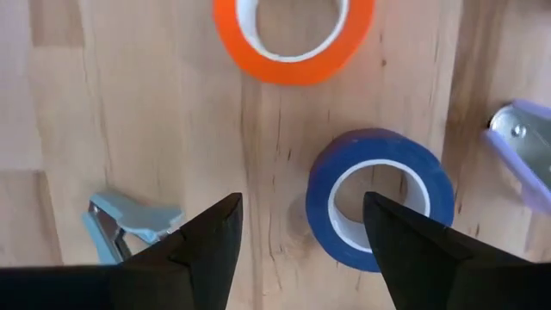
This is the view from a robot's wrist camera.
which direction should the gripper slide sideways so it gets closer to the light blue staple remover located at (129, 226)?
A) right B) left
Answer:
B
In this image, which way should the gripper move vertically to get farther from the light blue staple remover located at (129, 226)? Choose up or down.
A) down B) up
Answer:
B
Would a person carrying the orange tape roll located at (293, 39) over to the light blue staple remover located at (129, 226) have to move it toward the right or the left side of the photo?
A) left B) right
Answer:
A
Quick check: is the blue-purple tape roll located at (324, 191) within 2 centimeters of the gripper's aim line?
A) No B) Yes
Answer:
B
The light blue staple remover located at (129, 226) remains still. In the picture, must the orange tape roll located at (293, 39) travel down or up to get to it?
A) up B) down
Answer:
B
